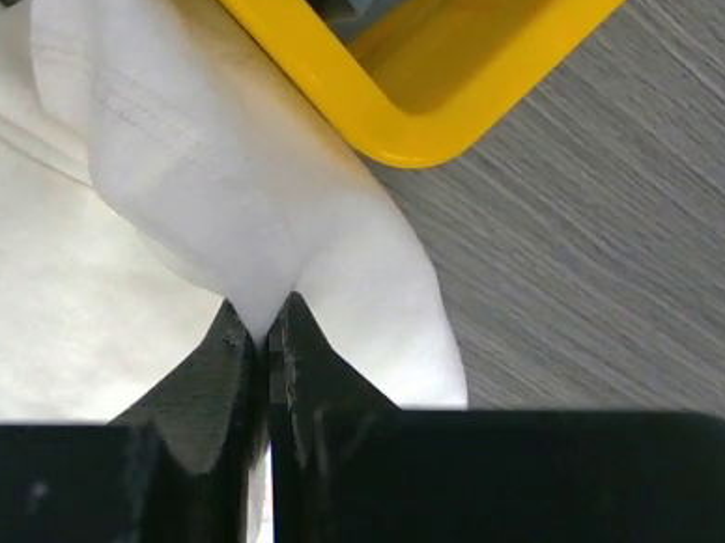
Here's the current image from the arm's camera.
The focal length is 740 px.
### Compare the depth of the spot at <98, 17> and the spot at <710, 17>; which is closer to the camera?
spot at <98, 17>

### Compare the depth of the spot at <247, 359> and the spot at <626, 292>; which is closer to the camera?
spot at <247, 359>

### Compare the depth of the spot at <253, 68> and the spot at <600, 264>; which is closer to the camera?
spot at <253, 68>

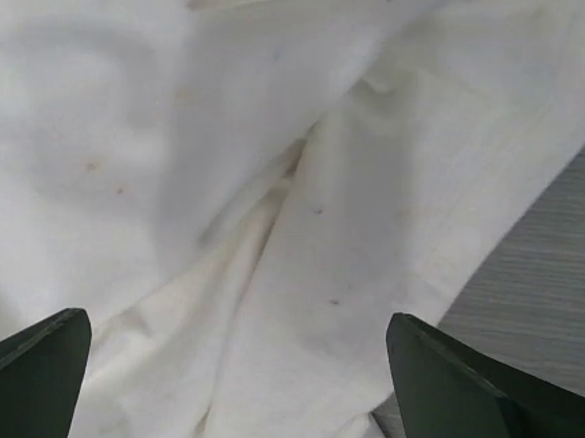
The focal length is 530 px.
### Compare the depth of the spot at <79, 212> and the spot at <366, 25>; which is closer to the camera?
spot at <366, 25>

